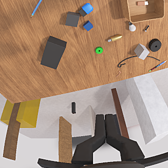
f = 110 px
Along the tool axis, the bin at <142, 10> sits beyond the tool tip by 28.1 centimetres.
With respect to the gripper tips, the lateral displacement of the bin at <142, 10> is 15.2 centimetres to the right.
The gap from the gripper tips to the gear at <99, 49> is around 31.3 centimetres.
